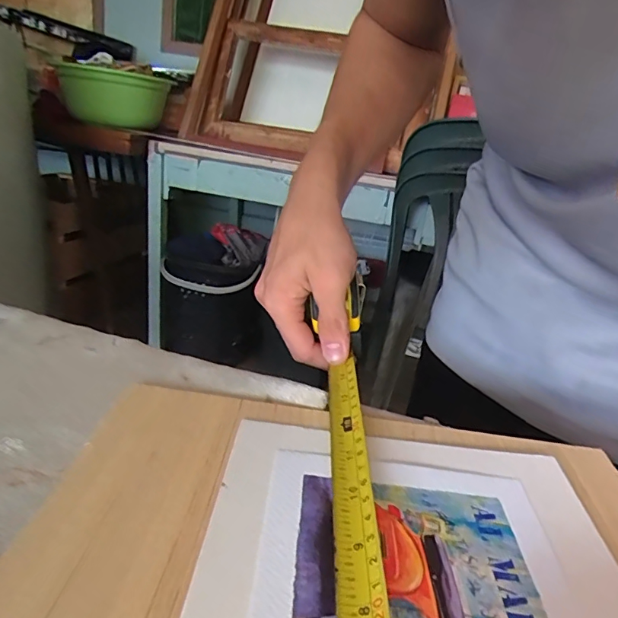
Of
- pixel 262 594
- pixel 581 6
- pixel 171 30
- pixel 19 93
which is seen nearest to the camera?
pixel 262 594

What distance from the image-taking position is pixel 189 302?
1.602m

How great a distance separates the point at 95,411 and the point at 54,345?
7.6 centimetres

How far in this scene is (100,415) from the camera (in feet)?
0.802

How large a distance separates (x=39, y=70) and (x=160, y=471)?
1815mm

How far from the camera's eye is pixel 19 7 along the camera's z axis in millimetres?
1722

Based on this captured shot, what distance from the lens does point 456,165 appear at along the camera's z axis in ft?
3.729

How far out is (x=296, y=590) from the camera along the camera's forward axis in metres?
0.163

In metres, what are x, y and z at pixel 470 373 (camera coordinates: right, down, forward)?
(0.158, 0.063, 0.455)

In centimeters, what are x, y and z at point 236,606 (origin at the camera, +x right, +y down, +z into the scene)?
(-2.4, 10.0, 15.5)

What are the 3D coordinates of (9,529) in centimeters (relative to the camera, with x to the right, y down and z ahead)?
(-11.5, 8.4, 17.8)

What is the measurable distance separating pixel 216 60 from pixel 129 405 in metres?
1.602

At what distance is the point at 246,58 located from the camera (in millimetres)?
1703

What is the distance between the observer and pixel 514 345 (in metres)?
0.398

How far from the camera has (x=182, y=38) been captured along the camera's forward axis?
6.664ft

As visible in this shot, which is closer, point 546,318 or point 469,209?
point 546,318

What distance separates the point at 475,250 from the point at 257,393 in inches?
11.02

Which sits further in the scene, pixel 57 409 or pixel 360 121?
pixel 360 121

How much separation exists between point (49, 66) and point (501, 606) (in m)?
1.990

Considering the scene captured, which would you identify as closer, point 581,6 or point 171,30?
point 581,6

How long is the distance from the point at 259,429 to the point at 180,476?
0.158 ft

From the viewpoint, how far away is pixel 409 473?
0.225 meters

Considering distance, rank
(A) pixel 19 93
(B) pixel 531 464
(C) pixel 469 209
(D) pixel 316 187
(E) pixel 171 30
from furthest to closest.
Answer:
(E) pixel 171 30 → (A) pixel 19 93 → (C) pixel 469 209 → (D) pixel 316 187 → (B) pixel 531 464
